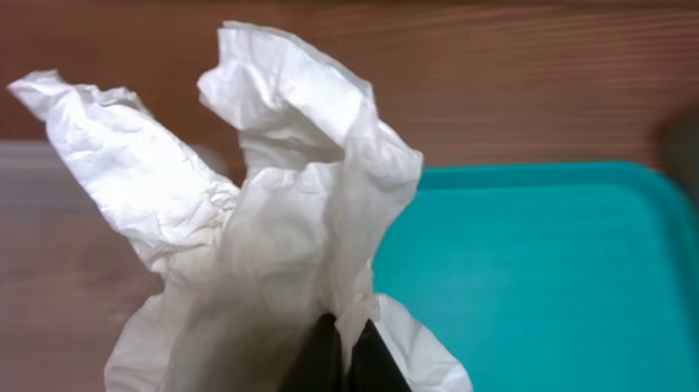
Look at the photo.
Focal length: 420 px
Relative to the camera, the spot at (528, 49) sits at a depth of 374 mm.
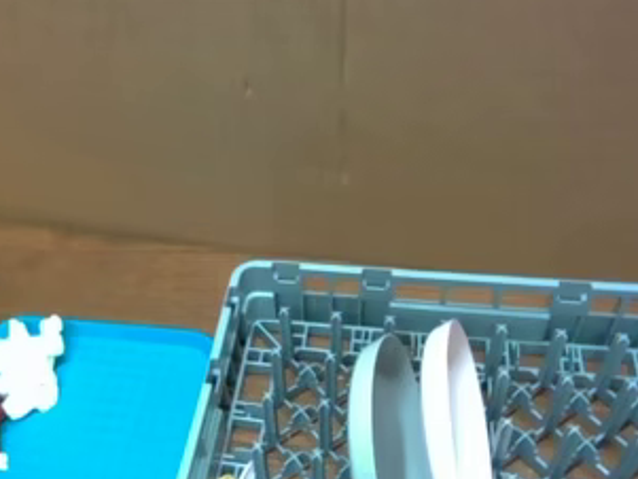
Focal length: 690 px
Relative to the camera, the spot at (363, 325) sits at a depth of 765 mm.
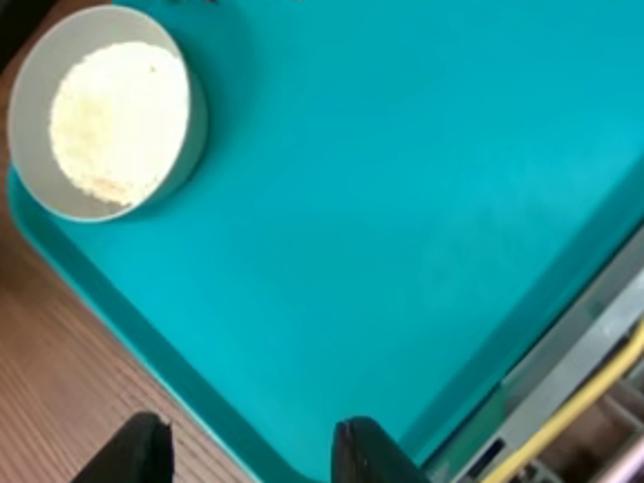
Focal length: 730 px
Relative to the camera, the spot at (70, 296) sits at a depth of 447 mm.
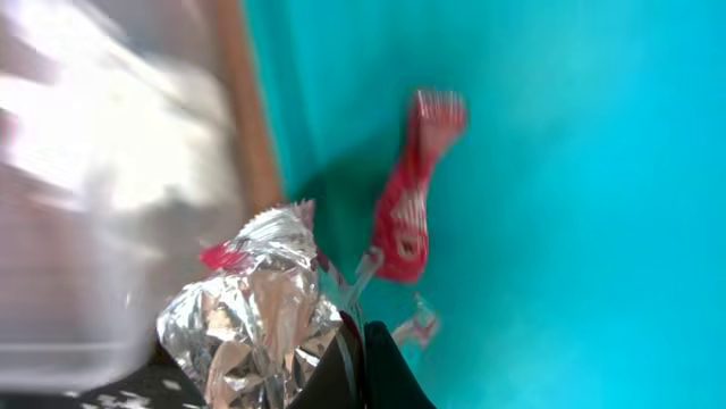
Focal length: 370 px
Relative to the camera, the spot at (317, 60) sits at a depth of 188 mm.
